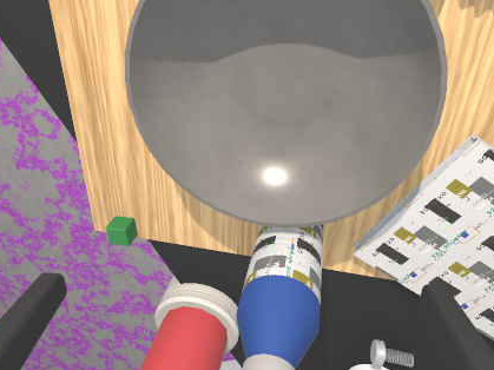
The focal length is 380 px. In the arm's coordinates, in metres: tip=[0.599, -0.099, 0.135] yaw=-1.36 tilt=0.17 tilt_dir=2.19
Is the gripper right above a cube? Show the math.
Cube: pixel (122, 231)
Going straight down, the gripper lands at: (294, 99)
Offset right in the picture ≈ -0.146 m
Offset up in the picture ≈ -0.130 m
Picture right, in the arm's axes = (cos(yaw), sin(yaw)) = (cos(-1.36), sin(-1.36)) = (0.209, -0.978)
Picture up, in the arm's axes = (-sin(yaw), cos(yaw)) = (0.978, 0.209)
Move = offset right × picture right + offset up × picture up = -0.146 × (0.209, -0.978) + (-0.130) × (0.978, 0.209) = (-0.158, 0.116) m
Target = tip + move = (0.599, -0.099) + (-0.158, 0.116) = (0.441, 0.017) m
Distance to move = √((-0.158)² + 0.116²) = 0.196 m
Lined up (within 0.02 m)? 0.196 ≥ 0.02, so no
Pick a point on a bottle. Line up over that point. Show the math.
Bottle: pixel (278, 314)
Going straight down, the gripper lands at: (294, 99)
Offset right in the picture ≈ 0.007 m, ignoring height (the point only appears left of the landing spot because of the viewpoint)
Offset up in the picture ≈ -0.091 m
Picture right, in the arm's axes = (cos(yaw), sin(yaw)) = (cos(-1.36), sin(-1.36)) = (0.209, -0.978)
Picture up, in the arm's axes = (-sin(yaw), cos(yaw)) = (0.978, 0.209)
Move = offset right × picture right + offset up × picture up = 0.007 × (0.209, -0.978) + (-0.091) × (0.978, 0.209) = (-0.088, -0.026) m
Target = tip + move = (0.599, -0.099) + (-0.088, -0.026) = (0.511, -0.125) m
Distance to move = √((-0.088)² + (-0.026)²) = 0.092 m
Lined up already (within 0.02 m)? 0.092 ≥ 0.02, so no
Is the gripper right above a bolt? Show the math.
Bolt: pixel (388, 355)
Going straight down, the gripper lands at: (294, 99)
Offset right in the picture ≈ 0.107 m
Offset up in the picture ≈ -0.246 m
Picture right, in the arm's axes = (cos(yaw), sin(yaw)) = (cos(-1.36), sin(-1.36)) = (0.209, -0.978)
Picture up, in the arm's axes = (-sin(yaw), cos(yaw)) = (0.978, 0.209)
Move = offset right × picture right + offset up × picture up = 0.107 × (0.209, -0.978) + (-0.246) × (0.978, 0.209) = (-0.218, -0.156) m
Target = tip + move = (0.599, -0.099) + (-0.218, -0.156) = (0.381, -0.255) m
Distance to move = √((-0.218)² + (-0.156)²) = 0.268 m
Lined up (within 0.02 m)? 0.268 ≥ 0.02, so no
